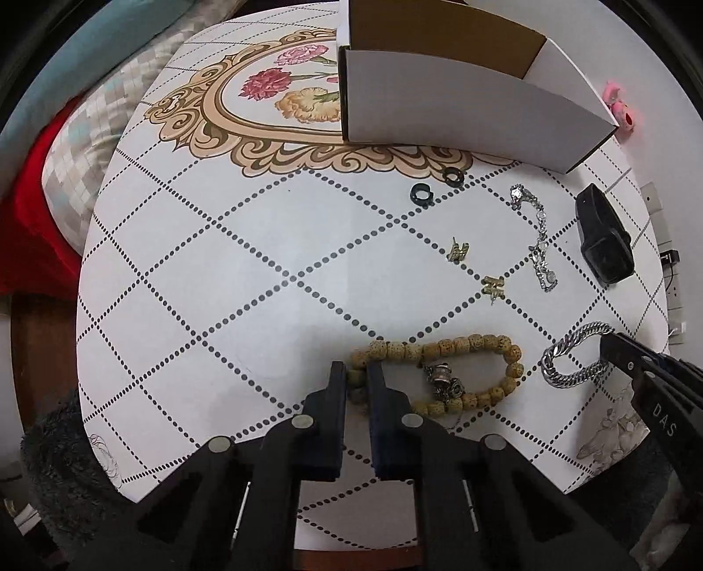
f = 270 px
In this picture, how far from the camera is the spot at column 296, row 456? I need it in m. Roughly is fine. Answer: 0.06 m
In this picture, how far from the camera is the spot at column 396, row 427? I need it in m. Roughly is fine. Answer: 0.07 m
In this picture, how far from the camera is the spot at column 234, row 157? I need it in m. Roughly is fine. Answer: 0.15 m
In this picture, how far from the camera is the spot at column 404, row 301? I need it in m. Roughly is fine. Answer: 0.14 m
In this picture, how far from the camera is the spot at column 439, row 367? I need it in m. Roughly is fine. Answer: 0.13 m
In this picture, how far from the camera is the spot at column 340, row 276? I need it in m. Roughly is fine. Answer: 0.14 m
